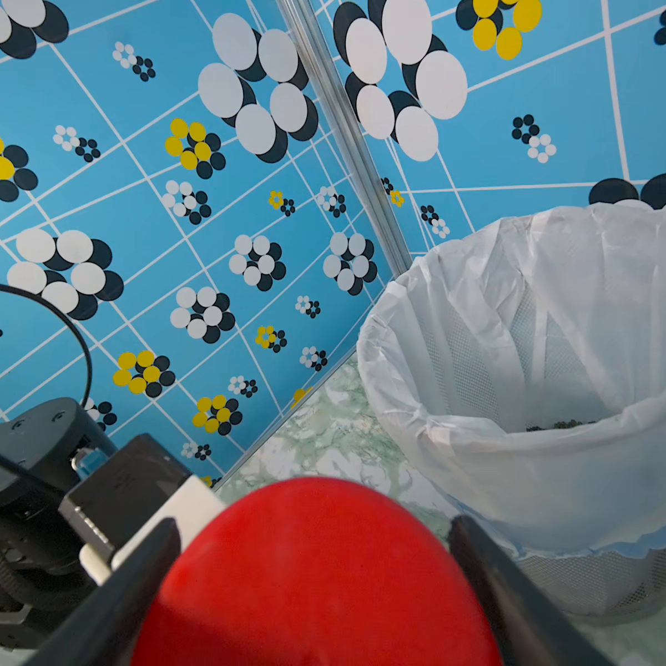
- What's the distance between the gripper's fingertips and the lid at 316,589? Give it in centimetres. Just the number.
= 2.6
